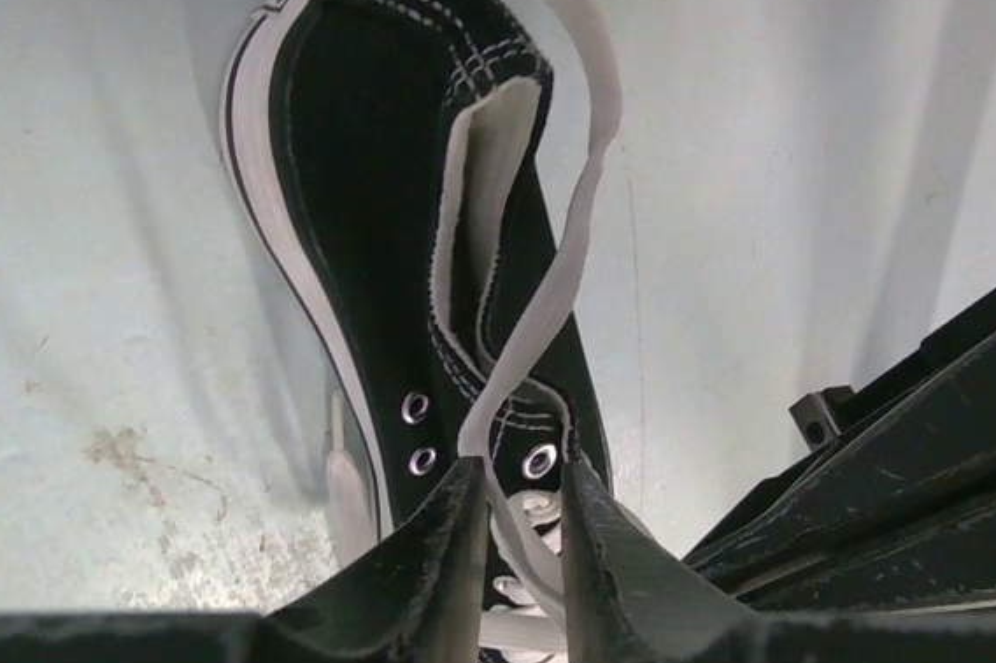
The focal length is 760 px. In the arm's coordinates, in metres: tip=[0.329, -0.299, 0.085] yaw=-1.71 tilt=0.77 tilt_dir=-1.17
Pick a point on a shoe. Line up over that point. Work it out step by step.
Shoe: at (388, 74)
Where the gripper would land: (445, 418)
Offset right in the picture ≈ -0.004 m
Offset up in the picture ≈ 0.071 m
Picture right, in the arm's axes = (cos(yaw), sin(yaw)) = (cos(-1.71), sin(-1.71)) = (-0.139, -0.990)
Picture up, in the arm's axes = (-sin(yaw), cos(yaw)) = (0.990, -0.139)
Move = offset right * picture right + offset up * picture up = -0.004 * (-0.139, -0.990) + 0.071 * (0.990, -0.139) = (0.071, -0.006) m
Goal = tip + move = (0.329, -0.299) + (0.071, -0.006) = (0.400, -0.305) m
Length of the move = sqrt(0.071^2 + (-0.006)^2) = 0.071 m
Already lined up (within 0.02 m)? 0.071 >= 0.02, so no
